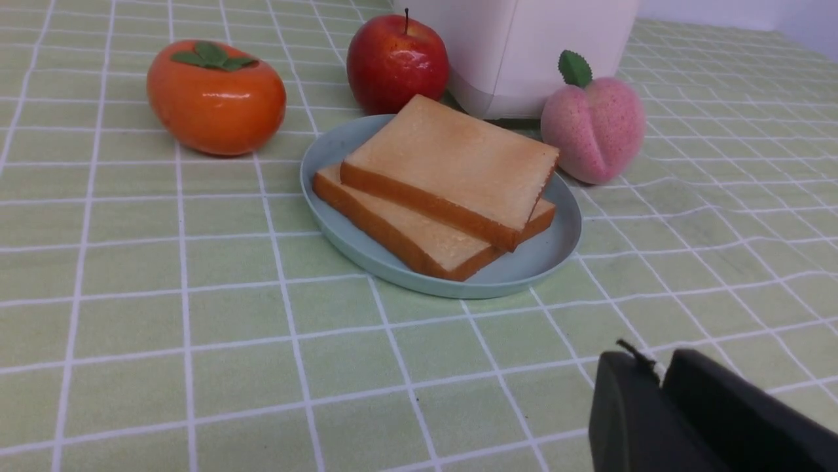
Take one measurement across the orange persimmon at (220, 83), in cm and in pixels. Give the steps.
Physical size ~ 7.3 cm
Edge pixels: (195, 149), (234, 48)
Apparent size = sqrt((234 - 195)**2 + (149 - 48)**2) = 108 px
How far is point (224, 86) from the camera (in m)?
0.351
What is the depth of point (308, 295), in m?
0.309
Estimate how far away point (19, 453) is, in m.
0.217
